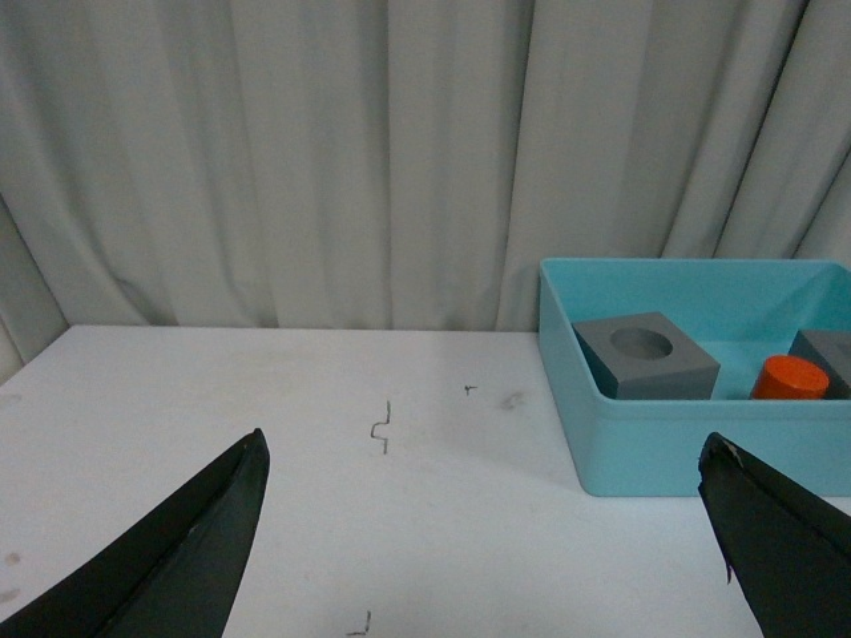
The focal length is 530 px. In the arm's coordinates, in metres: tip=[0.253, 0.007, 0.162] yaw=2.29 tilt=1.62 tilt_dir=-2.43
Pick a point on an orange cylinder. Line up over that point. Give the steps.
Orange cylinder: at (787, 378)
Spot straight below the gripper: below the image
Error right in the image ~ 0.279 m
Error up in the image ~ 0.264 m
Image right, in the arm's axes = (cos(yaw), sin(yaw)) = (cos(2.29), sin(2.29)) = (-0.659, 0.752)
Image up, in the arm's axes = (-sin(yaw), cos(yaw)) = (-0.752, -0.659)
Move = error right * image right + error up * image up = 0.279 * (-0.659, 0.752) + 0.264 * (-0.752, -0.659) = (-0.382, 0.036) m
New position = tip + move = (0.253, 0.007) + (-0.382, 0.036) = (-0.129, 0.043) m
Distance to move = sqrt((-0.382)**2 + 0.036**2) = 0.384 m
Already lined up (within 0.02 m)? 0.384 >= 0.02, so no
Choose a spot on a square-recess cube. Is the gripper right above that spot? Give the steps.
Square-recess cube: at (640, 355)
Spot straight below the gripper: below the image
Error right in the image ~ 0.182 m
Error up in the image ~ 0.311 m
Image right, in the arm's axes = (cos(yaw), sin(yaw)) = (cos(2.29), sin(2.29)) = (-0.659, 0.752)
Image up, in the arm's axes = (-sin(yaw), cos(yaw)) = (-0.752, -0.659)
Move = error right * image right + error up * image up = 0.182 * (-0.659, 0.752) + 0.311 * (-0.752, -0.659) = (-0.354, -0.068) m
New position = tip + move = (0.253, 0.007) + (-0.354, -0.068) = (-0.101, -0.061) m
Distance to move = sqrt((-0.354)**2 + (-0.068)**2) = 0.360 m
Lined up (within 0.02 m)? 0.360 >= 0.02, so no
